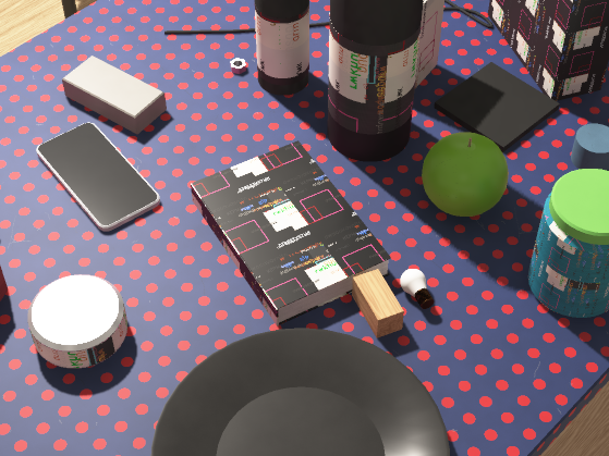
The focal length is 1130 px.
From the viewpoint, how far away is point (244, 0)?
4.406ft

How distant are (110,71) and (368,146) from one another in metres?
0.296

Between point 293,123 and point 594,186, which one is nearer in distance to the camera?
point 594,186

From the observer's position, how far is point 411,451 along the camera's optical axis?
934 mm

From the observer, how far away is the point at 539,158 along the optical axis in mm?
1172

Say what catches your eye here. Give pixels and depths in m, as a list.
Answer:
- cylinder [594,147]: 1.139 m
- block [114,94]: 1.196 m
- can [77,321]: 0.992 m
- tile [497,106]: 1.211 m

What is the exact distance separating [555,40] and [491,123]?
0.108m

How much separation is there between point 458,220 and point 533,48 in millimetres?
243

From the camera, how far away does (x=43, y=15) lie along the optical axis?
2.425 m

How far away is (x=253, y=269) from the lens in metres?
1.041

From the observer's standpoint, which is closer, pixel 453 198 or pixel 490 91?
pixel 453 198

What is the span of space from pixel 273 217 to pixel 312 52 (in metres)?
0.276

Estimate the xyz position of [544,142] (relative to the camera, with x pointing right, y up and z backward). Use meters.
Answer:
(0.253, 0.091, -1.187)

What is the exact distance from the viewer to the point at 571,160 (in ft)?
3.837

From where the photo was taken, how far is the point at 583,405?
39.28 inches

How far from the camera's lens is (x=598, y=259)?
96.6 cm

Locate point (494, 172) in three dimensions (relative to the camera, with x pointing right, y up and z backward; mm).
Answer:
(180, 53, -1068)

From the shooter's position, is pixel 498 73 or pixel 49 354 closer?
pixel 49 354
